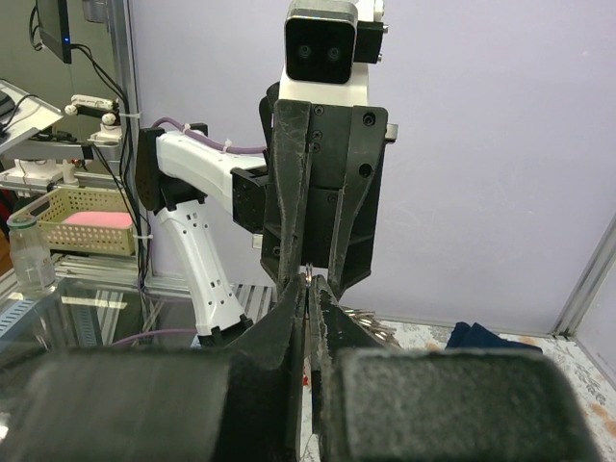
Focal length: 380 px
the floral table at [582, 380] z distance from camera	758 millimeters.
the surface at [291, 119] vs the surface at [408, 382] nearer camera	The surface at [408, 382].
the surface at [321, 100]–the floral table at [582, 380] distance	846 millimeters.
